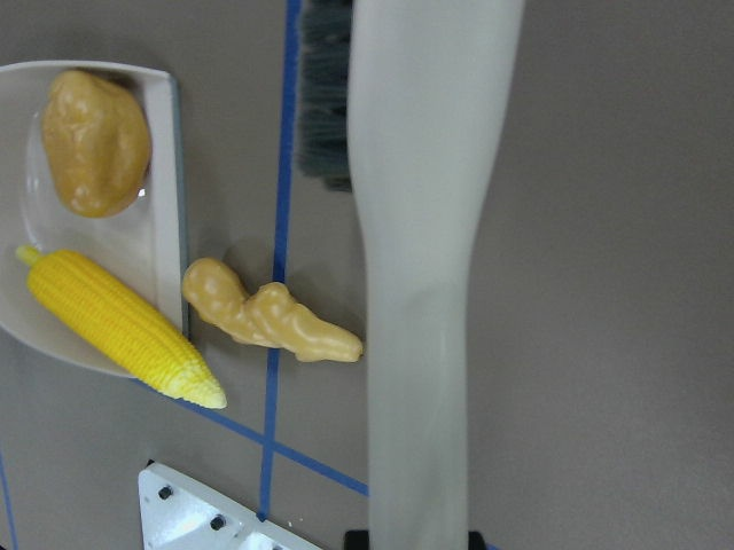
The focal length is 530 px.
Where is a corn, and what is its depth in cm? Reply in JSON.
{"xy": [70, 285], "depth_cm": 39.1}
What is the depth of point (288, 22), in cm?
29.7
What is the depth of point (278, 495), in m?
0.429
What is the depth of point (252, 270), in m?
0.368
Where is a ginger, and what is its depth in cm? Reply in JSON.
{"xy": [268, 317], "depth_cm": 33.8}
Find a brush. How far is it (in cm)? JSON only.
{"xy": [431, 62], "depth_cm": 10.1}
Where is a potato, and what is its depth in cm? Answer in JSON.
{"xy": [95, 126], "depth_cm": 33.2}
